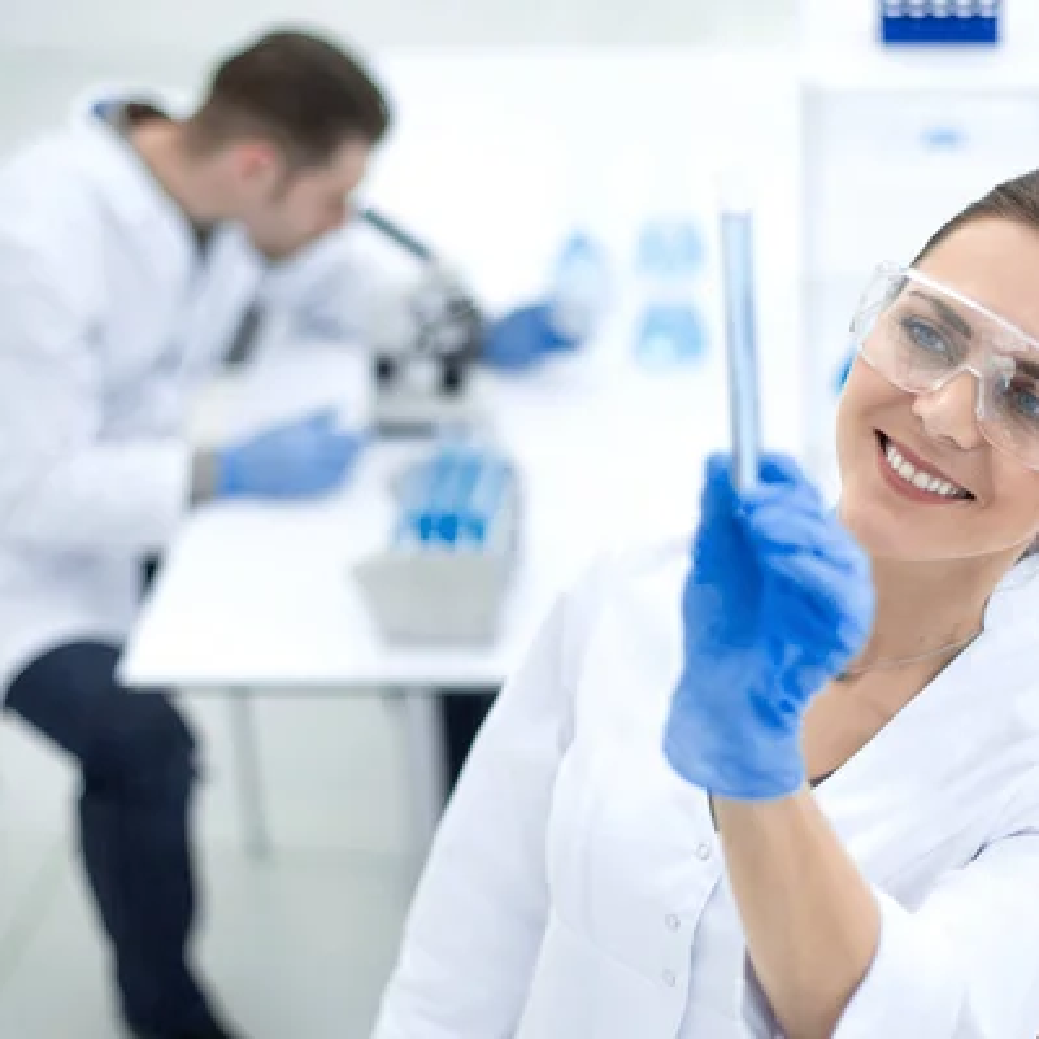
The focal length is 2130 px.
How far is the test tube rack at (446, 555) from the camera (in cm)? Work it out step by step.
Edges: (447, 443), (446, 645)
True span ≈ 21.1 cm
Apparent span = √((447 − 446)² + (645 − 443)²) = 202 px
Distance from the camera = focal length × true span ÷ apparent span = 2130 × 21.1 ÷ 202 = 222.5 cm
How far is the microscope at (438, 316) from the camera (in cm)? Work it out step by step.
Edges: (374, 208), (390, 437)
True span ≈ 29.1 cm
Apparent span = √((390 − 374)² + (437 − 208)²) = 230 px
Distance from the camera = focal length × true span ÷ apparent span = 2130 × 29.1 ÷ 230 = 269.5 cm
